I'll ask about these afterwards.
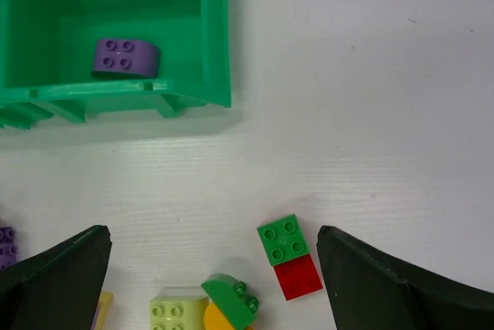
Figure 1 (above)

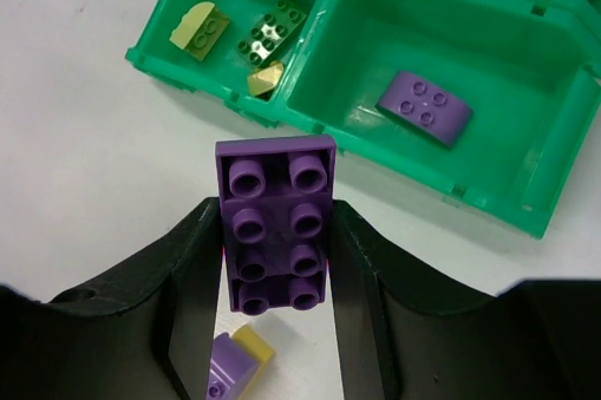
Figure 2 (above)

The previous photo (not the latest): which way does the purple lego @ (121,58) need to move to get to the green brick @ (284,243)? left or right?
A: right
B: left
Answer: A
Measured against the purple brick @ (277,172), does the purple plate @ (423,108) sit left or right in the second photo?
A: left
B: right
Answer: B
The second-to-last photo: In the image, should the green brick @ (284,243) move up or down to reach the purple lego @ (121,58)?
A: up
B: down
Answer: A
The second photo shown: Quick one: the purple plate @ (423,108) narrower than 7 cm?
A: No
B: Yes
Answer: B
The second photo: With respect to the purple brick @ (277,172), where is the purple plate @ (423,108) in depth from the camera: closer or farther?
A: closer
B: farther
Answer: B
